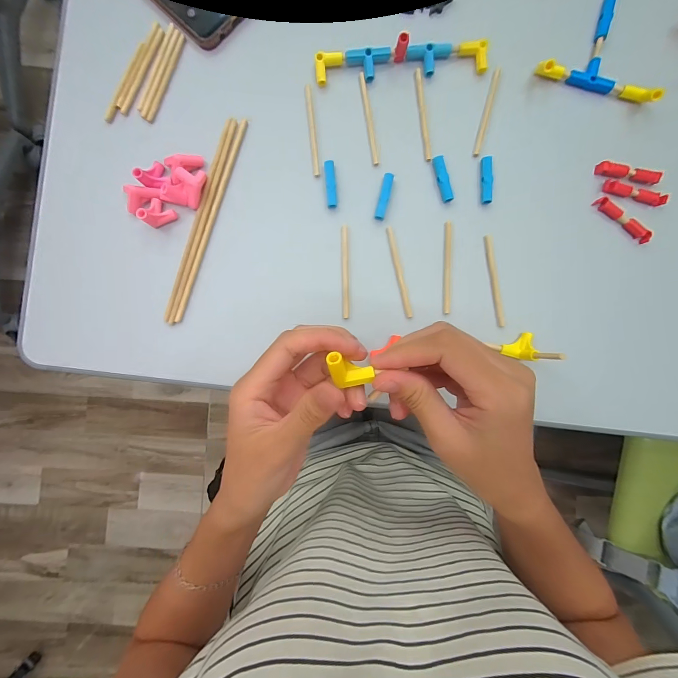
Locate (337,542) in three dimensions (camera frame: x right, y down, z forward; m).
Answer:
(-0.002, 0.157, 0.256)

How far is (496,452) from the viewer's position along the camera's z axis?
180 mm

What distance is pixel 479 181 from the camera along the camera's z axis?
31.7 centimetres

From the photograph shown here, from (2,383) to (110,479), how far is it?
42.4 cm

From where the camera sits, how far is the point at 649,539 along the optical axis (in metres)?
0.620

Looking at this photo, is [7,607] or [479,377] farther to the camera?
[7,607]

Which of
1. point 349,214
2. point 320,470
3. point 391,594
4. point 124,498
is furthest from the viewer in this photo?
point 124,498

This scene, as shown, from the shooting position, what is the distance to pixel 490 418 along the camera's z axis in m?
0.172

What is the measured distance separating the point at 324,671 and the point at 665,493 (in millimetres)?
767

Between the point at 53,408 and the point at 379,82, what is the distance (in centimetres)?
121.8

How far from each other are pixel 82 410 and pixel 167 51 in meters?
1.034

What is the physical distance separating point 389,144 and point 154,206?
225 millimetres

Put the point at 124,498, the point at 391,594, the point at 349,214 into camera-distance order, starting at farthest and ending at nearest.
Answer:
1. the point at 124,498
2. the point at 349,214
3. the point at 391,594

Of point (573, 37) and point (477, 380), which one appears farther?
point (573, 37)

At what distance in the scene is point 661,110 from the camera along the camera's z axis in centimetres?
32.6

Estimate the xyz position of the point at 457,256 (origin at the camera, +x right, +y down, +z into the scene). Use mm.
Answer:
(112, -78, 315)

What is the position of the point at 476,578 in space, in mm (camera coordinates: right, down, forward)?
(94, 163, 227)

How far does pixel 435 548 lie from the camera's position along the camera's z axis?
25.9 cm

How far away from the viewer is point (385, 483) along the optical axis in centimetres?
36.8

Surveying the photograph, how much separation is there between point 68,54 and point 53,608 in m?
1.418

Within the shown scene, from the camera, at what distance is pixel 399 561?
9.72 inches

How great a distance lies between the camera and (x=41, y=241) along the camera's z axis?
1.022 ft

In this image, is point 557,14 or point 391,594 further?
point 557,14
